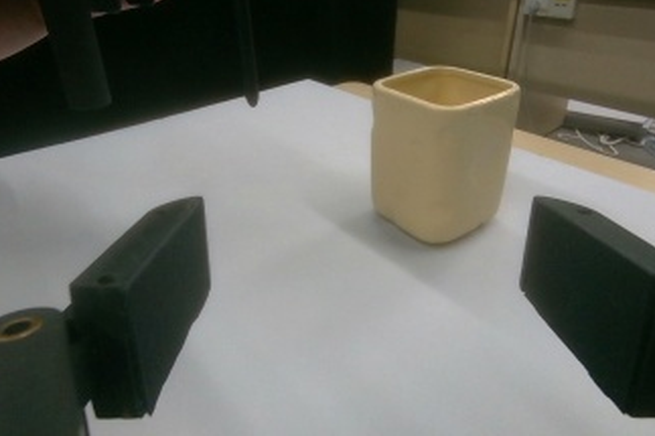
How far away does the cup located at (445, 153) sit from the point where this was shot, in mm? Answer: Around 286 mm
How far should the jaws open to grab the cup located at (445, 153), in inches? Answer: Around 3.9 in
